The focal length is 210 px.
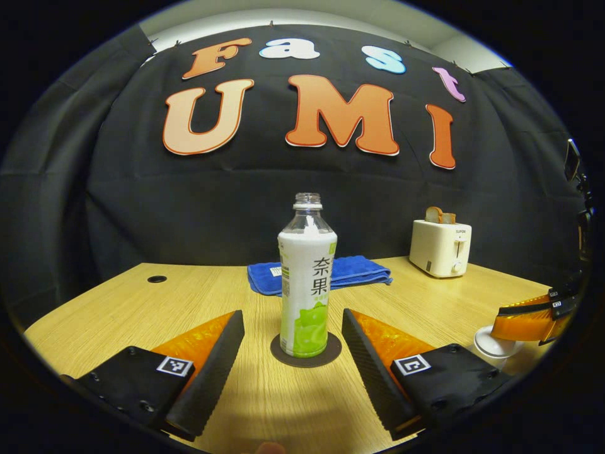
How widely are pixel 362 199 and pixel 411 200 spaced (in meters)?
0.209

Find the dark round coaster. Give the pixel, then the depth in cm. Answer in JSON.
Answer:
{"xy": [329, 353], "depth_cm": 20.7}

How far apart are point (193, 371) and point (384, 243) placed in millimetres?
717

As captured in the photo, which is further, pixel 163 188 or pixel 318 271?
pixel 163 188

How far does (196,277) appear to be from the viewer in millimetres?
472

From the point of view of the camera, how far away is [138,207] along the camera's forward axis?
0.506 meters

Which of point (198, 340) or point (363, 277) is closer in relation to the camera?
point (198, 340)

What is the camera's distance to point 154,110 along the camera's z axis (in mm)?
460

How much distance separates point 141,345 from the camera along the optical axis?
0.525 feet

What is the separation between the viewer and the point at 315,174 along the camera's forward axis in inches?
23.20

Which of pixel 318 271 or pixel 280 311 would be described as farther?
pixel 280 311

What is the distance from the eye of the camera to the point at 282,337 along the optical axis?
211 millimetres

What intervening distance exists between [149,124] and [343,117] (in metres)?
0.677

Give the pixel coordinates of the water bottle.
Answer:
(306, 277)

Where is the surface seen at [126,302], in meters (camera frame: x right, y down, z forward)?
(-0.352, 0.173, 0.261)

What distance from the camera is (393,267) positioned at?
1.975 ft

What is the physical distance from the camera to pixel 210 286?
420mm

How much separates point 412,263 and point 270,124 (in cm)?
70.3

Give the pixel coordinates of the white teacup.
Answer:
[489, 345]

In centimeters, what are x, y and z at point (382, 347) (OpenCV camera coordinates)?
(4.6, 7.6, 8.8)
